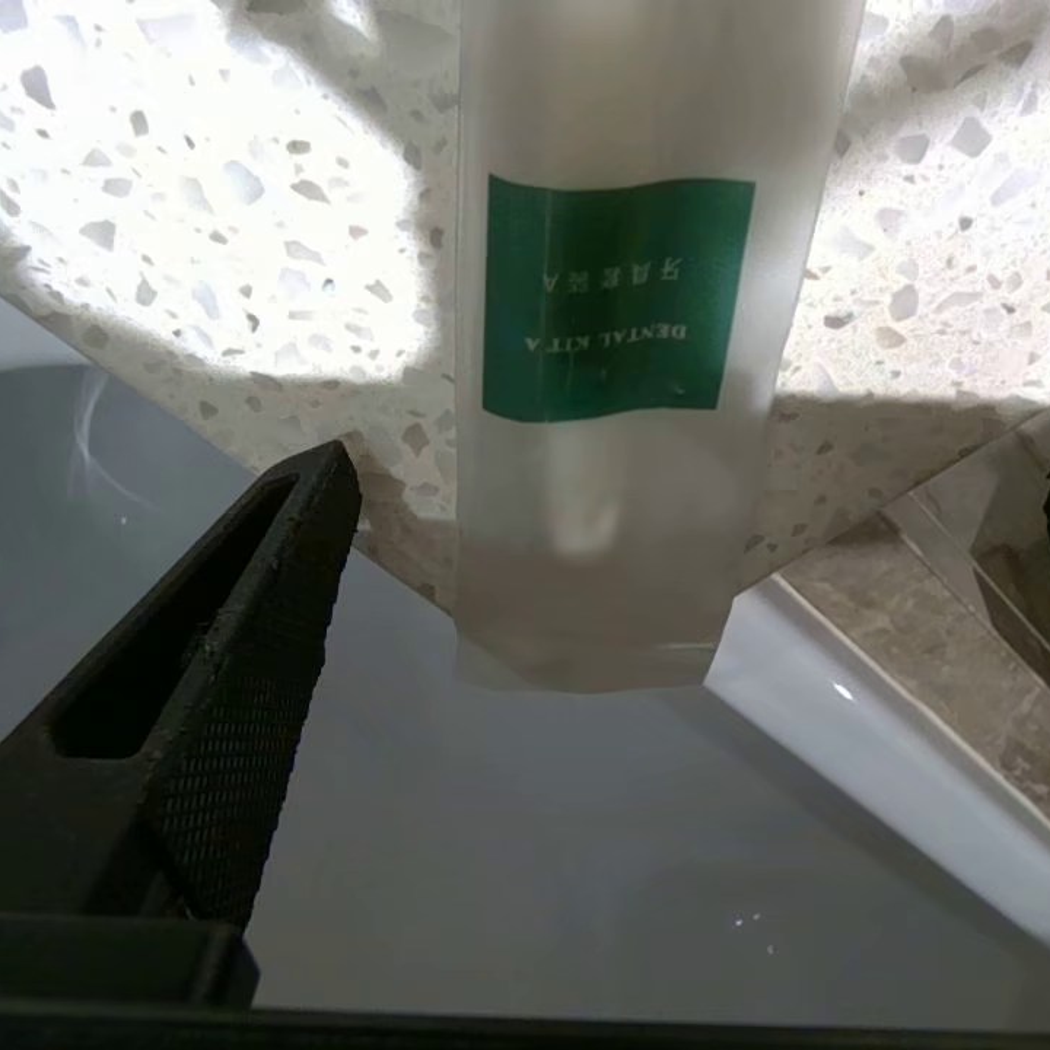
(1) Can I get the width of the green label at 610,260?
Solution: Somewhere near 0.03 m.
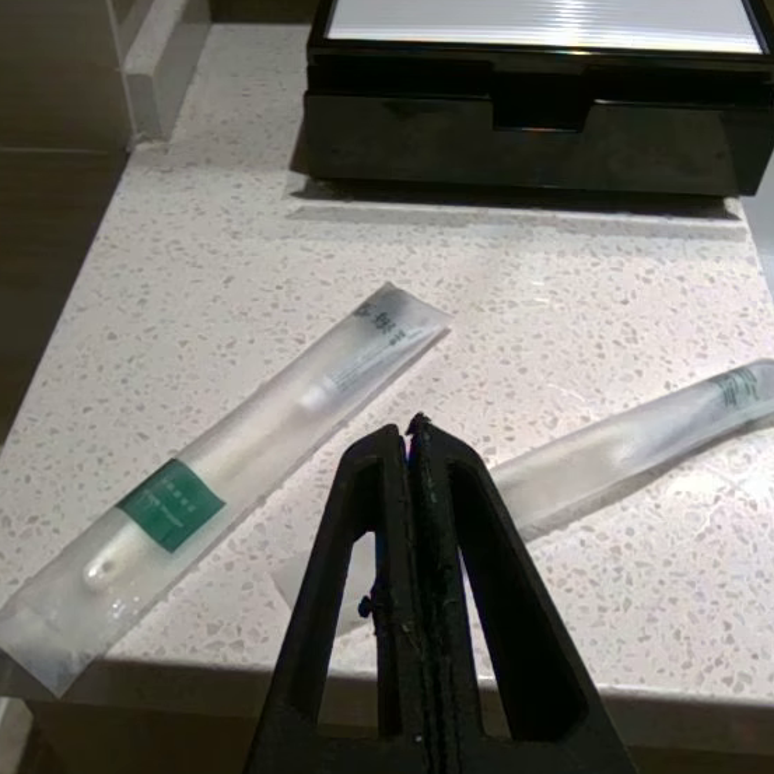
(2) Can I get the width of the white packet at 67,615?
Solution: Somewhere near 0.03 m.
